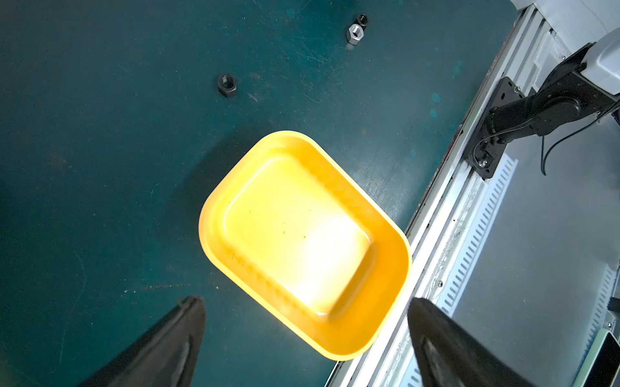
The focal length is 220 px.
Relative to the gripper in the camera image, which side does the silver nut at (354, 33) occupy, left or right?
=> right
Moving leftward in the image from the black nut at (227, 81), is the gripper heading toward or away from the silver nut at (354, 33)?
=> away from
